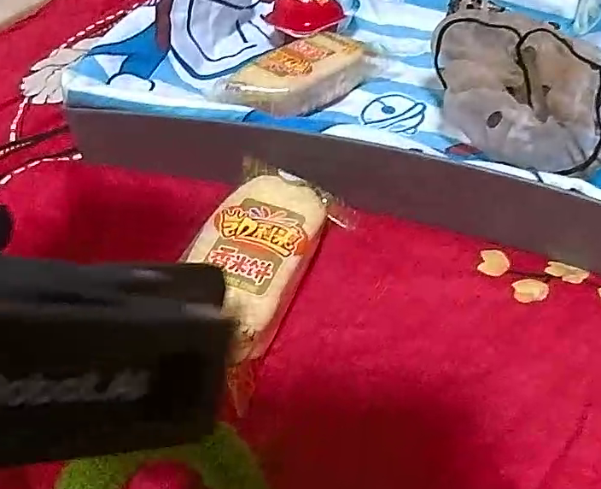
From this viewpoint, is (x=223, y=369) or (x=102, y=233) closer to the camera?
(x=223, y=369)

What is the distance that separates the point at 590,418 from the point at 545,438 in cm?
2.0

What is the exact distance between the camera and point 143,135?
0.818ft

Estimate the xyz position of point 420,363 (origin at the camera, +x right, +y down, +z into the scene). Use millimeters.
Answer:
(41, 40, 173)

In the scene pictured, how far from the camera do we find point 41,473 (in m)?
0.154

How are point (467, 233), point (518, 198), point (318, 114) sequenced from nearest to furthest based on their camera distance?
point (518, 198), point (467, 233), point (318, 114)

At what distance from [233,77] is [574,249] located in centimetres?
18.4

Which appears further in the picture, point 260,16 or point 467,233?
point 260,16

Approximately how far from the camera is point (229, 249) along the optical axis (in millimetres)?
190

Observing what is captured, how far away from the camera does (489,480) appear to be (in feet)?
0.456

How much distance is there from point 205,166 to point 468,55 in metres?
0.142

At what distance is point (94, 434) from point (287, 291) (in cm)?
12.2

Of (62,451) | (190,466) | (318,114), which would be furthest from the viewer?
(318,114)

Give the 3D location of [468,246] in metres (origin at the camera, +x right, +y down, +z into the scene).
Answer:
(0.070, -0.001, 0.213)

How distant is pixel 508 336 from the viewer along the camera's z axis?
0.178m

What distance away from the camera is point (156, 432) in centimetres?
7.1

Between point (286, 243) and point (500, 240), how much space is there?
9.3 centimetres

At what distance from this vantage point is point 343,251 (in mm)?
214

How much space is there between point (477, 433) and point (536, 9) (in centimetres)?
32.1

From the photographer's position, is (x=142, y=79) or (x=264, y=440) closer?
(x=264, y=440)

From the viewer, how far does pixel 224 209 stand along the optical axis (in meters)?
0.203

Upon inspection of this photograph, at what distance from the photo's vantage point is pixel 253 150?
0.757 feet

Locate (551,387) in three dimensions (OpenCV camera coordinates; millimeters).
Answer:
(87, 47, 160)
